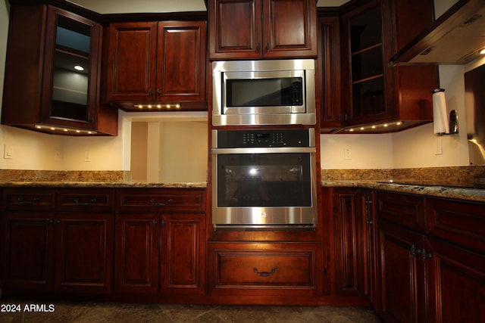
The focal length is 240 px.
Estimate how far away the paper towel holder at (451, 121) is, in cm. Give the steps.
Edge pixels: (452, 109), (452, 134)
True size ≈ 17.0 cm
Apparent size = 134 - 109 = 25 px
Depth = focal length × true size / apparent size = 240 × 17.0 / 25 = 163.2 cm
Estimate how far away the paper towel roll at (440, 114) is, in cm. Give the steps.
Edge pixels: (437, 88), (441, 134)
True size ≈ 31.4 cm
Apparent size = √((441 - 437)² + (134 - 88)²) = 46 px
Depth = focal length × true size / apparent size = 240 × 31.4 / 46 = 163.8 cm
